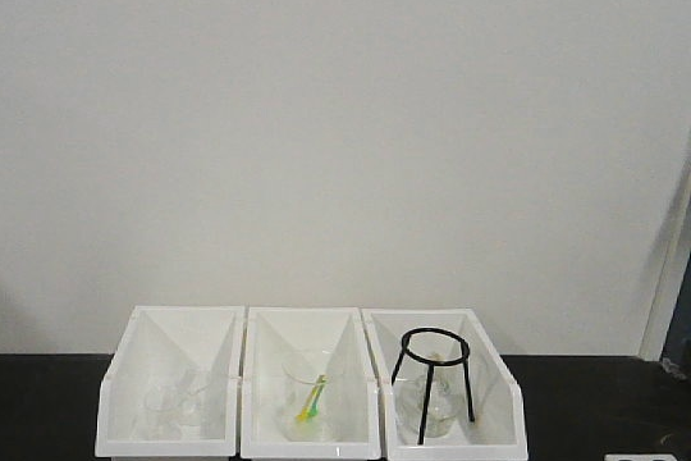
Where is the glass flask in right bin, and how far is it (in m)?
(442, 418), 0.813 m
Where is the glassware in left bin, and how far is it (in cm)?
(165, 412), 82.4 cm
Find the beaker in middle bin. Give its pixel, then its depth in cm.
(306, 377), 89.4 cm
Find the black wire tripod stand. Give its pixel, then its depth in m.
(466, 343), 0.841 m
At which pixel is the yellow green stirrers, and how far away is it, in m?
(310, 410), 0.807 m
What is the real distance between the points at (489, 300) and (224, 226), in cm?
40.9
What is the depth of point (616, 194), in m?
0.87
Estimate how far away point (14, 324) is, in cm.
96.3
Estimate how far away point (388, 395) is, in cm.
70.9
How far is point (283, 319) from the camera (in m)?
0.87
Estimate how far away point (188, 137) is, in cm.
83.9
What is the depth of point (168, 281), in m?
0.93
